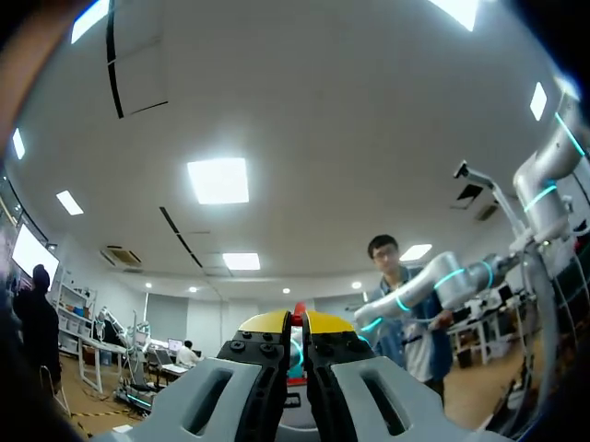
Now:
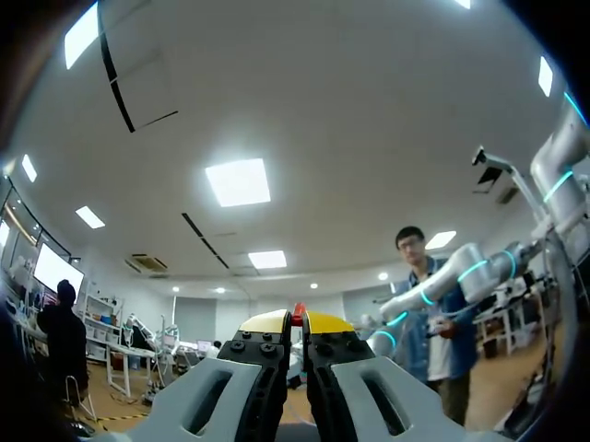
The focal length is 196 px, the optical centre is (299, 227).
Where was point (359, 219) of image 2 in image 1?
[336, 227]
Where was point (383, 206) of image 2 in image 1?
[361, 215]
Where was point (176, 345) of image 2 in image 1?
[147, 343]
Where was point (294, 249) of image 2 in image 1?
[268, 252]
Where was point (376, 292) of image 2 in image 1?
[348, 300]
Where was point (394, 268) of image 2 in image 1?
[366, 277]
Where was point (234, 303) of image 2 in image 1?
[206, 303]
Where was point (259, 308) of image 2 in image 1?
[230, 310]
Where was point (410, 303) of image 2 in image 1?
[385, 309]
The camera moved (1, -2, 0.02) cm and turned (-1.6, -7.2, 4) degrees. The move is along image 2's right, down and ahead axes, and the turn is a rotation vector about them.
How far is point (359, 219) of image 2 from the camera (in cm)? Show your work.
In image 1: (336, 227)
Lens distortion: small
Corrected for the turn = (336, 227) rotated by (1.6, 7.2, -4) degrees = (362, 218)
Disparity in x = 362 - 359 = 3 px, too small to triangulate
Depth by eye: about 268.2 cm
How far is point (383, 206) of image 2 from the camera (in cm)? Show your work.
In image 1: (361, 215)
Lens distortion: too large to triangulate
Depth by eye: about 248.2 cm
